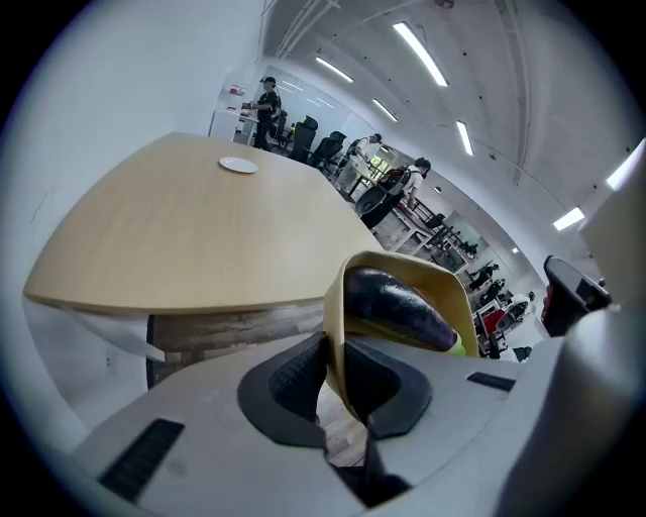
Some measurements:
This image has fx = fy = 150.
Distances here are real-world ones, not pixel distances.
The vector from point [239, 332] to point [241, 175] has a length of 31.5 inches.
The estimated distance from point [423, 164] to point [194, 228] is 97.5 inches.
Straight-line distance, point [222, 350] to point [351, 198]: 145.3 inches.
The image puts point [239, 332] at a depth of 29.7 inches.
